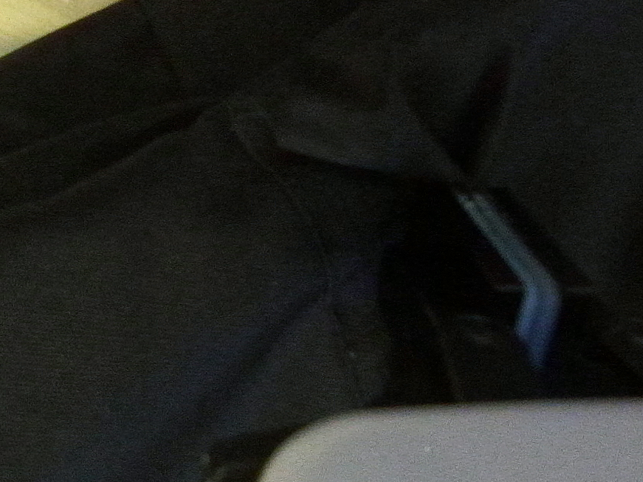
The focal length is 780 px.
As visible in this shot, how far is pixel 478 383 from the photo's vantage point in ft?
0.359

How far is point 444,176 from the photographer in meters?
0.174

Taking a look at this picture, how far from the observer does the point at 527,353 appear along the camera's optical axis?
0.119 metres

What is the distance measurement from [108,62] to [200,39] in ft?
0.099

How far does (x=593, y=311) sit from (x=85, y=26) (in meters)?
0.173

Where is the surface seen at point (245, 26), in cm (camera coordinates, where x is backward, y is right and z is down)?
(-24.7, -2.4, -6.9)

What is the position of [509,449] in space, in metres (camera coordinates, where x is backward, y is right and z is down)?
(-0.081, 0.018, 0.020)

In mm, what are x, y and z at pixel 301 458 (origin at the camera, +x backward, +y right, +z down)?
(-77, -2, 21)

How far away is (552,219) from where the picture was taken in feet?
0.691

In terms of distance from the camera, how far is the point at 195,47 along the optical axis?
9.57 inches

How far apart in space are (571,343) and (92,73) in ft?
0.544

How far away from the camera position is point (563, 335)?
0.130 meters

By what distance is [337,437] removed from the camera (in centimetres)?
7.9

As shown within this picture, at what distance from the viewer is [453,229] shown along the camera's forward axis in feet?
0.471

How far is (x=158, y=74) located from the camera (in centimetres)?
24.2

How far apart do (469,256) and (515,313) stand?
0.013 m
